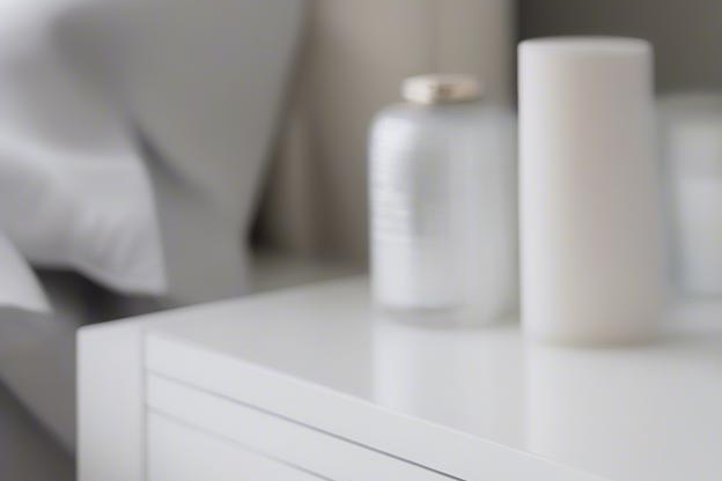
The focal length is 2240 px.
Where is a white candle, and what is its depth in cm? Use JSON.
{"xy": [588, 192], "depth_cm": 104.7}
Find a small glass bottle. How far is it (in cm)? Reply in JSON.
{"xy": [443, 205], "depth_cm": 110.7}
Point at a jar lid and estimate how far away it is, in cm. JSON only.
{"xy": [441, 88], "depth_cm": 112.4}
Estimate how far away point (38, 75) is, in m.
1.23
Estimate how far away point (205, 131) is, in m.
1.29
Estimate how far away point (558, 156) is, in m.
1.05
